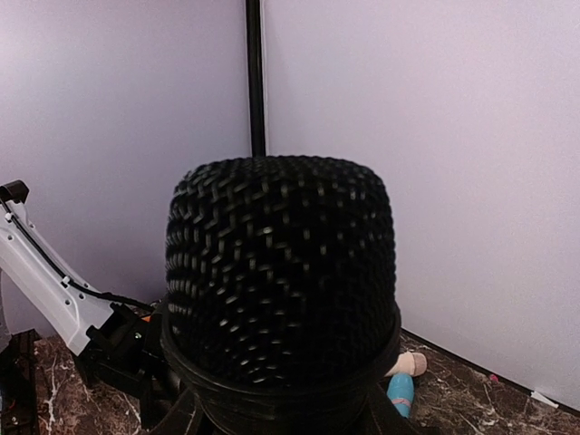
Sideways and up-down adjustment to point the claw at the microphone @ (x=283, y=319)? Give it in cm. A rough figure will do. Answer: right: 0 centimetres, up: 5 centimetres
